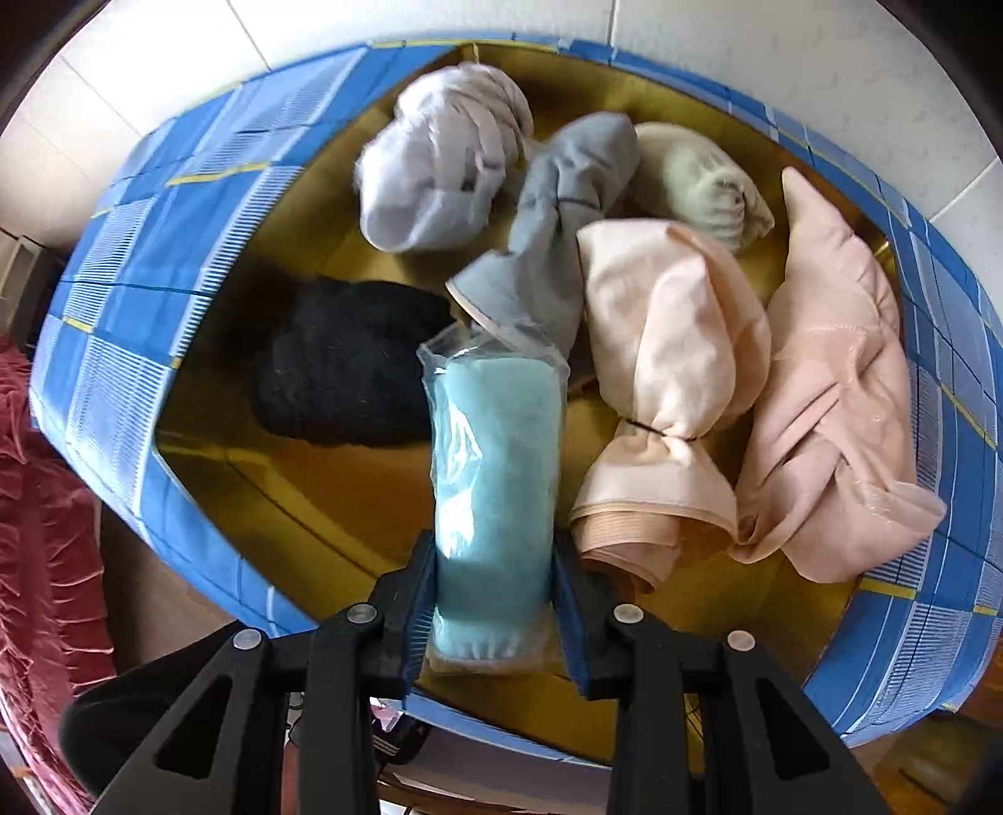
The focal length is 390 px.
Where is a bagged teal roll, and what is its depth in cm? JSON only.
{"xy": [496, 403], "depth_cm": 9.0}
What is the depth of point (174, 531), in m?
0.179
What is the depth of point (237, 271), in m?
0.139
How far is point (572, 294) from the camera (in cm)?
13.2
